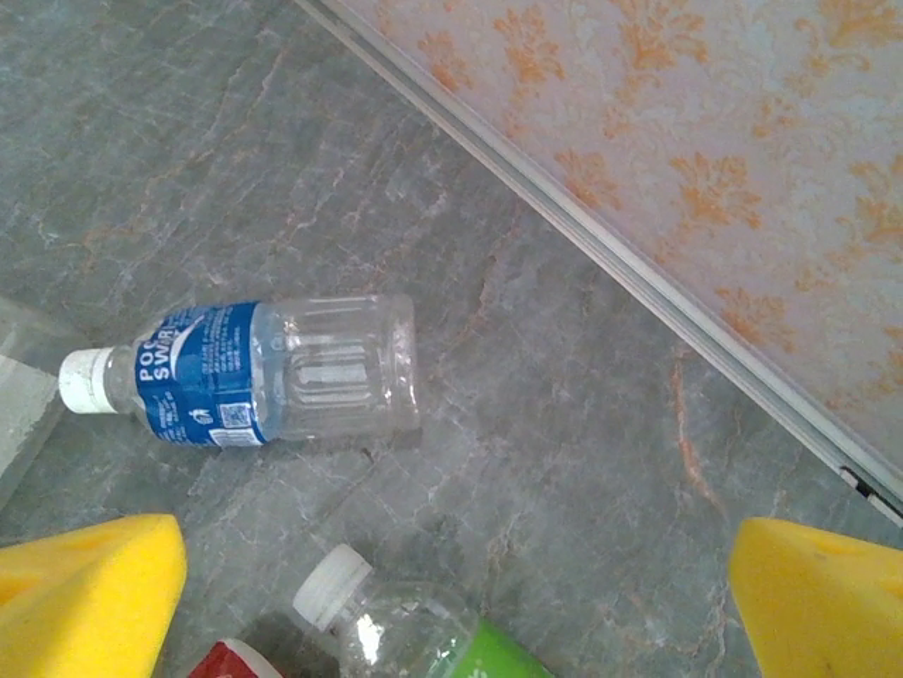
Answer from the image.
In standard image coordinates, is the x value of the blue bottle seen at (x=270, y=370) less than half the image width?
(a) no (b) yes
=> b
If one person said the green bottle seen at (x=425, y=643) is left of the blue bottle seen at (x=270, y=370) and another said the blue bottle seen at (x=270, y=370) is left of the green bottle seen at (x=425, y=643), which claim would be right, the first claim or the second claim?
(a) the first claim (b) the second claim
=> b
